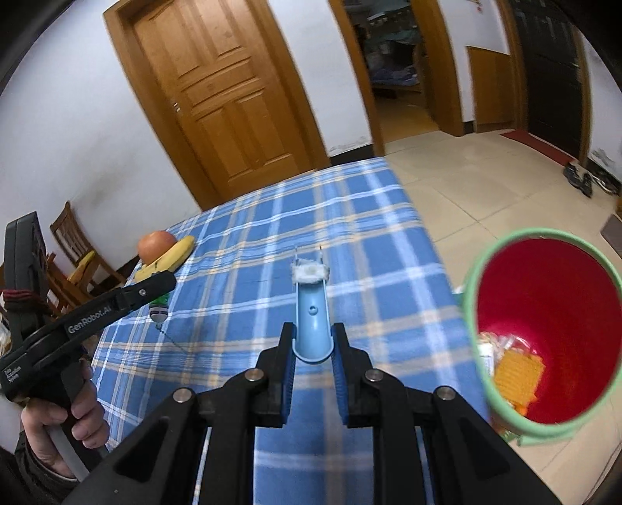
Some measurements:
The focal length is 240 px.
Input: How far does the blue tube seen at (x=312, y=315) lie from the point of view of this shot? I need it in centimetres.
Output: That's 12.8 centimetres.
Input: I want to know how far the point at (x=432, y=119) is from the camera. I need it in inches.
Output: I'd say 79.6 inches.
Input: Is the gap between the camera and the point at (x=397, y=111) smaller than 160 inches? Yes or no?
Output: Yes
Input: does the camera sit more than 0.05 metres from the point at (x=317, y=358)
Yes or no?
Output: Yes
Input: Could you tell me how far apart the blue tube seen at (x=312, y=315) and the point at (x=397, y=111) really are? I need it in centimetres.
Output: Roughly 332.7 centimetres in a straight line.
